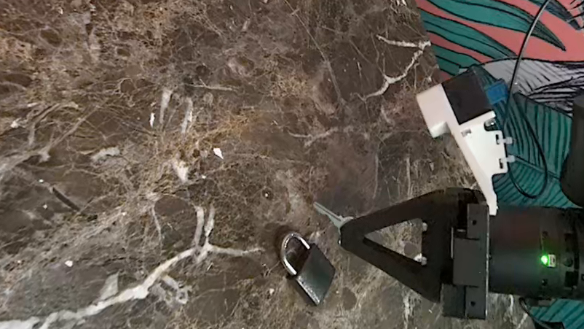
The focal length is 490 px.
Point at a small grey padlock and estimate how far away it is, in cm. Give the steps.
Position in the image: (310, 269)
Endpoints: (281, 237), (328, 290)
Size in the image = sqrt((328 - 281)^2 + (290 - 237)^2) = 71 px
Actual size: about 5.1 cm
Depth = focal length * actual size / size in the image = 490 * 5.1 / 71 = 35.2 cm
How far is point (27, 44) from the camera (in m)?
0.264
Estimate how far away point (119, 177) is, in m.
0.282
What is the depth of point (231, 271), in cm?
31.9
